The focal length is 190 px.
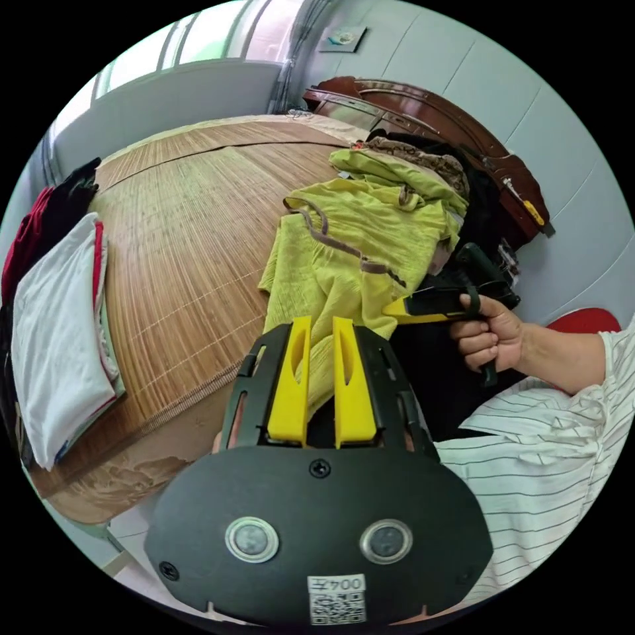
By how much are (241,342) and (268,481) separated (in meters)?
0.236

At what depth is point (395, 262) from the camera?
402 millimetres

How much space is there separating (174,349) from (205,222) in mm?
295

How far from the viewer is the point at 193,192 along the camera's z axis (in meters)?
0.377

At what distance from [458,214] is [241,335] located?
1020mm

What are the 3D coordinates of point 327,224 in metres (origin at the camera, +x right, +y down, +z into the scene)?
(0.014, -0.213, 0.372)

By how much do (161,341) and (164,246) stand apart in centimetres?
21.5

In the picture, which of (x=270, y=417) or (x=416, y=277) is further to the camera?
(x=416, y=277)

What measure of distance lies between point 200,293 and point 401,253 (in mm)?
449

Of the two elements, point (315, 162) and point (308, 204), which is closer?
point (308, 204)

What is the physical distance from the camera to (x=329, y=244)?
1.125 ft

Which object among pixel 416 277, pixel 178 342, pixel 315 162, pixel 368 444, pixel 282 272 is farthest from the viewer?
pixel 315 162

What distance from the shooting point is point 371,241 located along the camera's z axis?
0.392 m

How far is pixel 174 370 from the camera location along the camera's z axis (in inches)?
8.23

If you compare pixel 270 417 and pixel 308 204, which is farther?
pixel 308 204

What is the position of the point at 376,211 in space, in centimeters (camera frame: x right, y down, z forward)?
(16.5, -33.0, 48.1)

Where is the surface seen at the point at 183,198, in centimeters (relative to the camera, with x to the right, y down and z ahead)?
(-37.7, -33.9, 35.7)

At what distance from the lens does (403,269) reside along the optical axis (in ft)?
1.319

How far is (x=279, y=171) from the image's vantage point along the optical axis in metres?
0.514

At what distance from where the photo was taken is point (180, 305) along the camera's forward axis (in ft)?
0.819

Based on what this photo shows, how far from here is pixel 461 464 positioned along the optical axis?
0.181 meters

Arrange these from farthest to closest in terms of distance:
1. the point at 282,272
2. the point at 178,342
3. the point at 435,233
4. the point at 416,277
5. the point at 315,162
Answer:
the point at 315,162
the point at 435,233
the point at 416,277
the point at 282,272
the point at 178,342

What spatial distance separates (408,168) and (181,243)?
88.2 cm
